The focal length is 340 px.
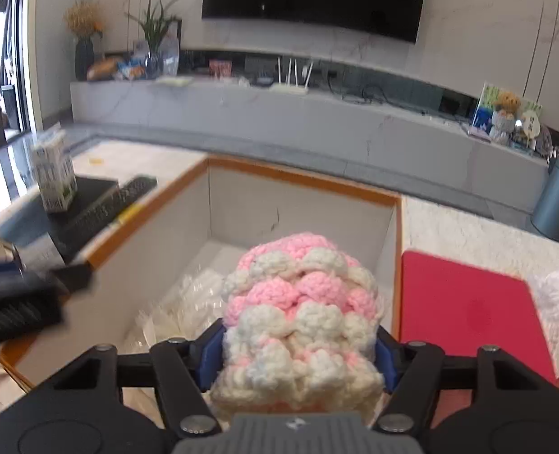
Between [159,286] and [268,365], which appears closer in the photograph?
[268,365]

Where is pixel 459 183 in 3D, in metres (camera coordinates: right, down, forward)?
(0.891, -0.229, 1.496)

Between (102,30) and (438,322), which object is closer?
(438,322)

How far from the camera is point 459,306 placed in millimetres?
183

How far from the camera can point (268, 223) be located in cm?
35.9

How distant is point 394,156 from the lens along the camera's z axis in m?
1.547

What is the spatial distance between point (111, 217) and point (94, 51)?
211.2 centimetres

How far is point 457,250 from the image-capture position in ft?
1.418

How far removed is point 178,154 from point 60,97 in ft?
6.654

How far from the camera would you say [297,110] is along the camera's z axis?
1.571m

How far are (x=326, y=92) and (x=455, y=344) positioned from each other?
1667mm

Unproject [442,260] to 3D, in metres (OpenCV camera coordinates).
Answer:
(0.118, 0.023, 0.223)

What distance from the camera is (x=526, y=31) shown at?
3.787 feet

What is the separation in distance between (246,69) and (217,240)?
1.622m

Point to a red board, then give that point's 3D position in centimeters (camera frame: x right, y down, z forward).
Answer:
[470, 311], at (11.8, 5.2, 17.9)

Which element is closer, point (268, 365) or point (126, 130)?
point (268, 365)

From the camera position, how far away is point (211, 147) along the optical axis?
164.1cm

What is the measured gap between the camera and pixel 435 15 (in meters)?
1.302
